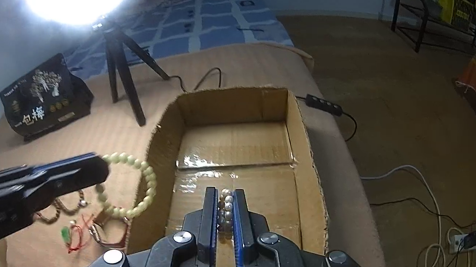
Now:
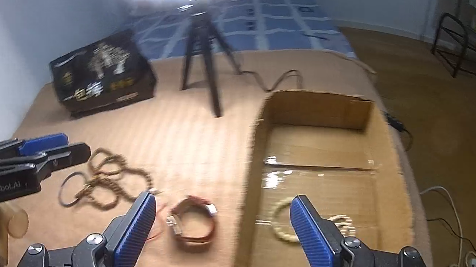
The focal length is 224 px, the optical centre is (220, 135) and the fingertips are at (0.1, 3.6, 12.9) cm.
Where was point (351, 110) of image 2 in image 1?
[265, 102]
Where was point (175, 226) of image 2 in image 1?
[95, 235]
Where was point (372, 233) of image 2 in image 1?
[293, 233]
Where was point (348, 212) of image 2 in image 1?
[266, 212]
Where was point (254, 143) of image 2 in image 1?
[149, 150]
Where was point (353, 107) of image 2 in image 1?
[266, 98]
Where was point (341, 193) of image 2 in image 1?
[258, 192]
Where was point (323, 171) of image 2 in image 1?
[239, 169]
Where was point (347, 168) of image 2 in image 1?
[265, 163]
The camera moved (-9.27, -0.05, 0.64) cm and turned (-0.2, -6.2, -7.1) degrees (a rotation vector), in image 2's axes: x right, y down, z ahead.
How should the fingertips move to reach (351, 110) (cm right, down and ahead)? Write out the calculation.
Match in image 1: (265, 102)
Lens distortion: too large to triangulate
Depth: about 29.1 cm
Right of the camera: about 19.5 cm
Down from the camera: about -3.7 cm
From the fingertips = (right, down, depth) - fingertips = (19.5, -3.7, 29.1) - (0.1, 3.6, 12.9) = (19.4, -7.3, 16.2) cm
Would closing now pinch that exact spot? no
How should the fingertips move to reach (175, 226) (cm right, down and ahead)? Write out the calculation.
Match in image 1: (95, 235)
Lens distortion: too large to triangulate
Depth: about 24.7 cm
Right of the camera: about -5.4 cm
Down from the camera: about 10.9 cm
From the fingertips = (right, down, depth) - fingertips = (-5.4, 10.9, 24.7) - (0.1, 3.6, 12.9) = (-5.5, 7.3, 11.8) cm
Would closing now pinch that exact spot? no
